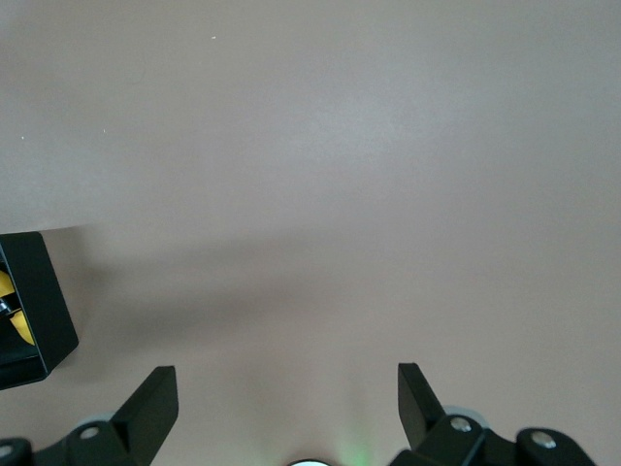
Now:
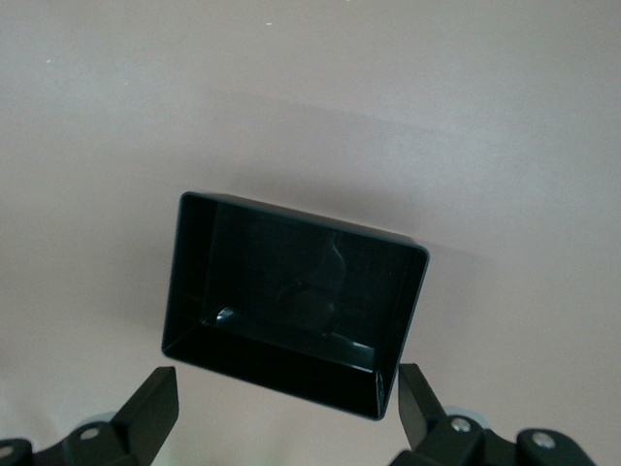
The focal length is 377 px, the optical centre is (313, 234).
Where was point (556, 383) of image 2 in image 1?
[544, 233]
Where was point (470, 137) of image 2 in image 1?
[406, 69]
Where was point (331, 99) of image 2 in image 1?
[288, 79]
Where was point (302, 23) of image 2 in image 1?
[241, 28]
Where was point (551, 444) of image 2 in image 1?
on the gripper
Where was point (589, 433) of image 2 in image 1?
[581, 261]
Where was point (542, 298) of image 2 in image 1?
[508, 171]
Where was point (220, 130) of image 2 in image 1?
[204, 139]
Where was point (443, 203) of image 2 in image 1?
[407, 128]
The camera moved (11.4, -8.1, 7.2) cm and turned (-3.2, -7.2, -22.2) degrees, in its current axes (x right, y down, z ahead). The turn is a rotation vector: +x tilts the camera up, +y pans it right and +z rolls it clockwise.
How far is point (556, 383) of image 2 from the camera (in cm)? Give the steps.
Same point in image 1: (544, 233)
Lens distortion: small
Corrected for the turn = (544, 233) rotated by (3.2, 7.2, 22.2) degrees = (598, 316)
Shift in y = 316 - 383 = -67 px
Pixels from centre = 316 - 234 = 82 px
Depth = (focal length * move down - pixels from centre * move ahead) / shift = (377 * (-8.1) - 82 * 7.2) / (-67) = (-3053.7 - 590.4) / (-67) = -3644.1 / (-67) = 54.4 cm
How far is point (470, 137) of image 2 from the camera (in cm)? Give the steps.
Same point in image 1: (406, 69)
Lens distortion: small
Corrected for the turn = (406, 69) rotated by (3.2, 7.2, 22.2) degrees = (525, 96)
Shift in x = 525 - 470 = 55 px
Pixels from centre = 525 - 313 = 212 px
Depth = (focal length * move right - pixels from centre * move ahead) / shift = (377 * 11.4 - 212 * 7.2) / 55 = (4297.8 - 1526.4) / 55 = 2771.4 / 55 = 50.4 cm
